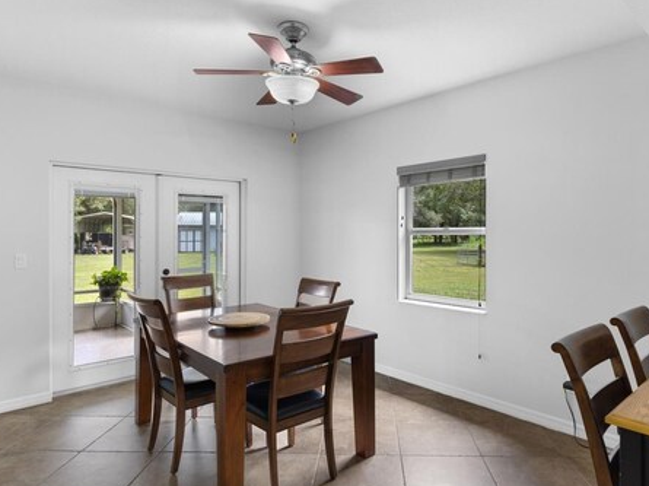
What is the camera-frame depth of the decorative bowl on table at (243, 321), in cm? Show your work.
Opposite edges: (208, 320), (270, 320)
Actual span parallel to the image plane ≈ 37.7 cm
Span in the image = 270 - 208 = 62 px
Focal length ≈ 450 px
Distance from the camera = focal length × actual span / span in the image = 450 × 37.7 / 62 = 273.6 cm
